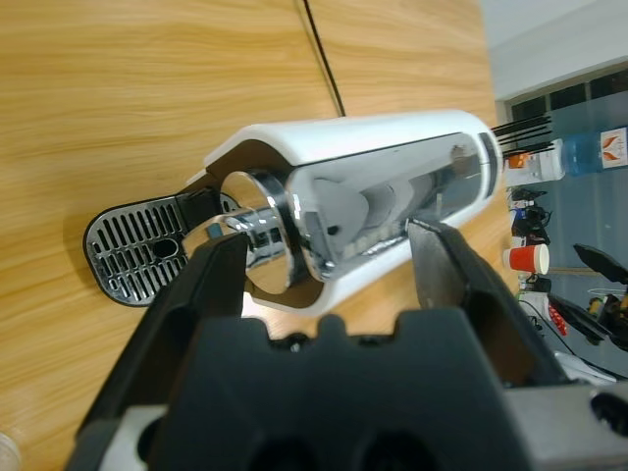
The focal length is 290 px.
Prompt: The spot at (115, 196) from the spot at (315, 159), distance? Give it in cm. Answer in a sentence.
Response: The estimated distance from the spot at (315, 159) to the spot at (115, 196) is 20.8 cm.

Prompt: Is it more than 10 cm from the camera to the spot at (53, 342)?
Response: yes

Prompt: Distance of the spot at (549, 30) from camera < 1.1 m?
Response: no

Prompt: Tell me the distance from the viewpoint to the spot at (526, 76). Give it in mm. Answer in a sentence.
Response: In this image, the depth of the spot at (526, 76) is roughly 1881 mm.

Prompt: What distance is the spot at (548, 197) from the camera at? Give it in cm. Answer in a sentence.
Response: The z-distance from the camera to the spot at (548, 197) is 220.3 cm.

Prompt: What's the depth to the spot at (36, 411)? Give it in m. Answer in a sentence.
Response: Looking through the camera, the spot at (36, 411) is about 0.215 m away.

